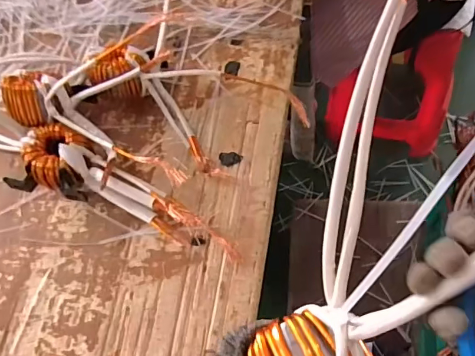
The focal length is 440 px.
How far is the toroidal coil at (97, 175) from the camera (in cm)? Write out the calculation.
Edges: (23, 165), (233, 247)
Real size ≈ 29.3 cm
Size in the image = sqrt((233 - 23)^2 + (247 - 165)^2) = 225 px
Distance = focal length * real size / size in the image = 440 * 29.3 / 225 = 57.3 cm
